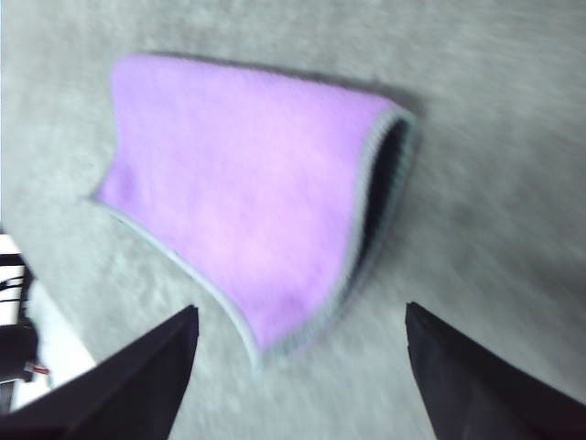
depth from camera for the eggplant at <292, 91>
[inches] not found
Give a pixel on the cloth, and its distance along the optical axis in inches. <239, 211>, 8.7 inches
